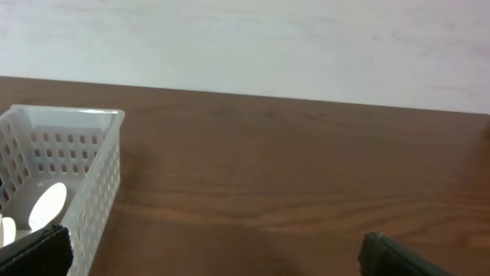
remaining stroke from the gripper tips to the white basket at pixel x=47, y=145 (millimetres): 240
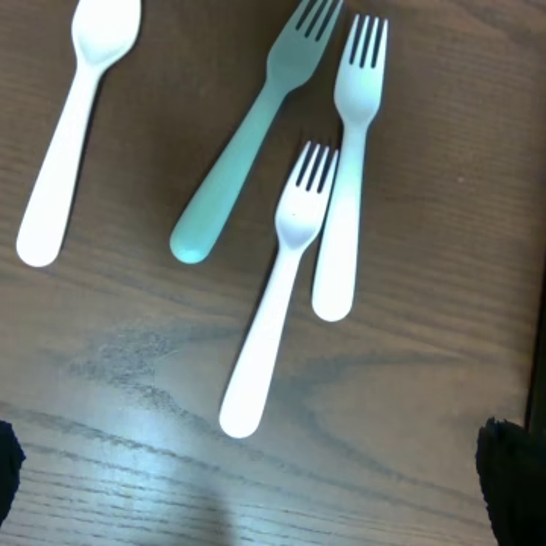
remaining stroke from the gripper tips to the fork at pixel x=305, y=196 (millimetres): 185
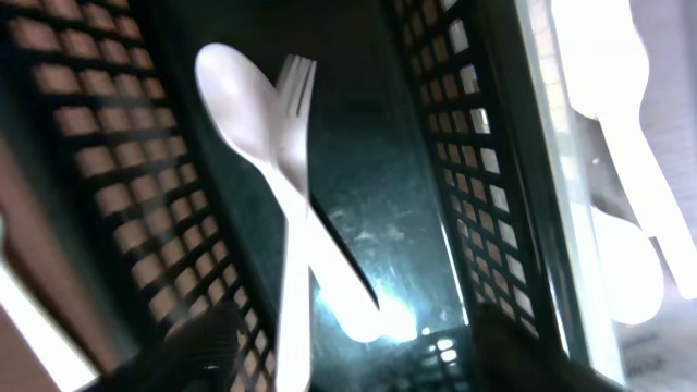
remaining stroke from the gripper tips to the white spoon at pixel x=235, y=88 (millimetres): 91
